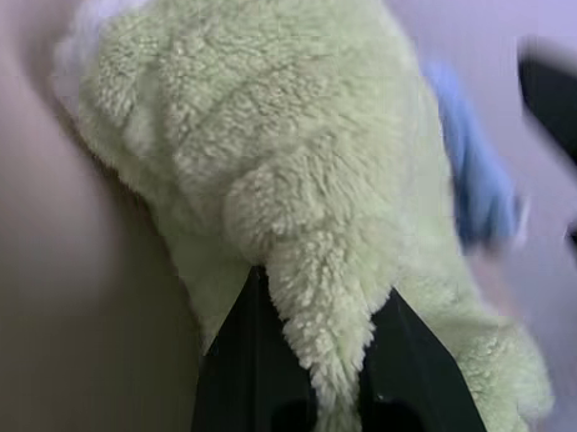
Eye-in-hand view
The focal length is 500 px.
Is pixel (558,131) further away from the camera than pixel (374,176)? yes
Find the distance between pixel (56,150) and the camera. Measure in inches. approximately 4 inches
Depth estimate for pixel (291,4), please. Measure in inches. approximately 3 inches
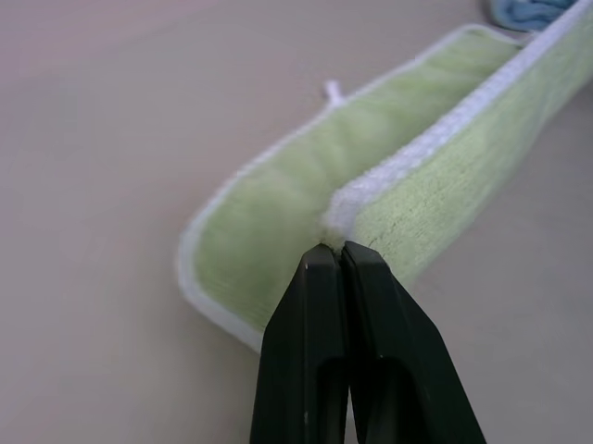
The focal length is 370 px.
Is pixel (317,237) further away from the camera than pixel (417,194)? no
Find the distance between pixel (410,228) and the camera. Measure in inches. approximately 5 inches
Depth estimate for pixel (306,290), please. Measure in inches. approximately 3 inches
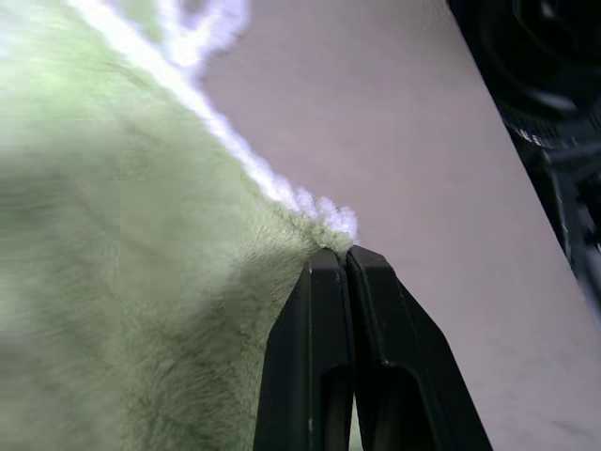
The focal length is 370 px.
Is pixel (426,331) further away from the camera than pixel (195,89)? no
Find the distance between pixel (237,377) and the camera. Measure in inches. approximately 3 inches
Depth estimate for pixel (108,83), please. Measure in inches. approximately 4 inches
